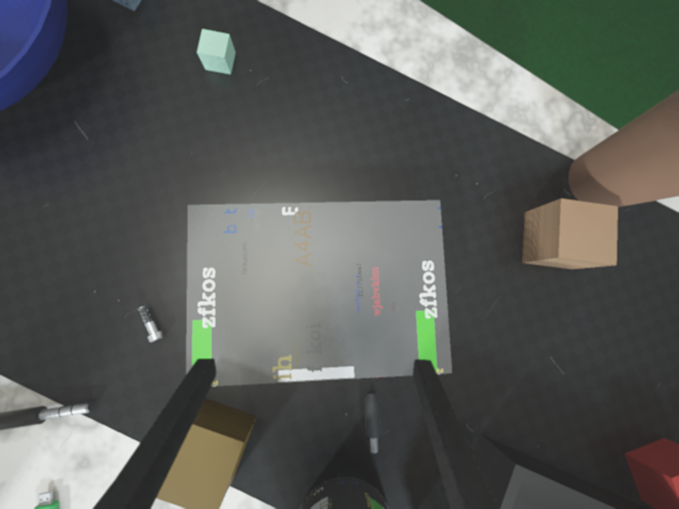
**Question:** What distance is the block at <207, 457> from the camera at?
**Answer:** Approx. 19.4 centimetres.

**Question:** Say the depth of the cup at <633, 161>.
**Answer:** Approx. 21.2 centimetres.

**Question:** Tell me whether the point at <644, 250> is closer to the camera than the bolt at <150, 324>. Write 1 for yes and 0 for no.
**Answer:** 0

